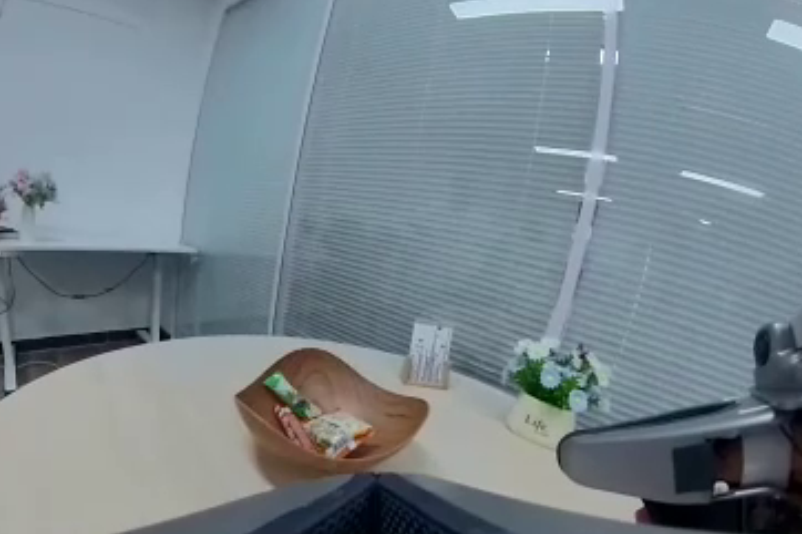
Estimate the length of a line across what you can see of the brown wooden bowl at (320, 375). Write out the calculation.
True size ~ 21.9 cm
Edge pixels: (255, 381), (396, 451)
Size in the image = sqrt((396 - 255)**2 + (451 - 381)**2) = 157 px
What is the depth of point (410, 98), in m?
0.998
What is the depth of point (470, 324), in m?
0.950
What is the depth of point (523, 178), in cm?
82.7
